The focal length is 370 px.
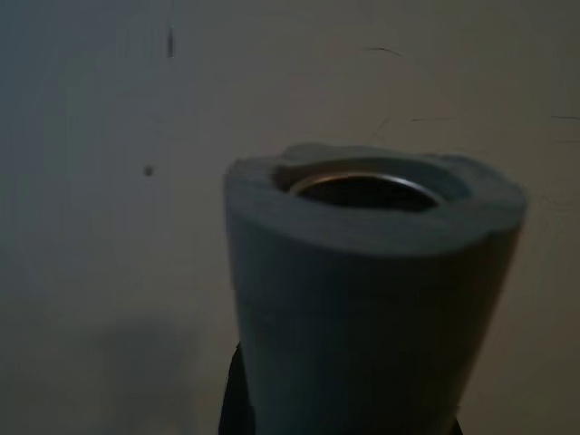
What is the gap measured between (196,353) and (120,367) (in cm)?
10.1

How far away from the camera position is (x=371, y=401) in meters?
0.075

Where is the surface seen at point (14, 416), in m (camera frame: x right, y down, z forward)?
(-0.376, 0.277, 0.503)

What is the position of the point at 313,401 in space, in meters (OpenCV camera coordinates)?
(0.006, 0.045, 0.088)

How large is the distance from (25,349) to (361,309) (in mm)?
481

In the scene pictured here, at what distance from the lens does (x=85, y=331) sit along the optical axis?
39.1cm

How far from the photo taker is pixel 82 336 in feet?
1.299

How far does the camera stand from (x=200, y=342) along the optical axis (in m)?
0.379

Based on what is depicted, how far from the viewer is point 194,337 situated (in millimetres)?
376

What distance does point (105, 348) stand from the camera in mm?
401

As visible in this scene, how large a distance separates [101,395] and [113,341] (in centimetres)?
11.1

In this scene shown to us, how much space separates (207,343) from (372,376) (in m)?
0.334

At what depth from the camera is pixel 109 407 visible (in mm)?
460

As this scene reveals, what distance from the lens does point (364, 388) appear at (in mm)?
75

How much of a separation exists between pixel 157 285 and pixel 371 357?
305mm

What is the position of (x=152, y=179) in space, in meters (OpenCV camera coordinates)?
(-0.110, -0.027, 0.294)

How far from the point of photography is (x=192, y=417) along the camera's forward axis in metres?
0.449
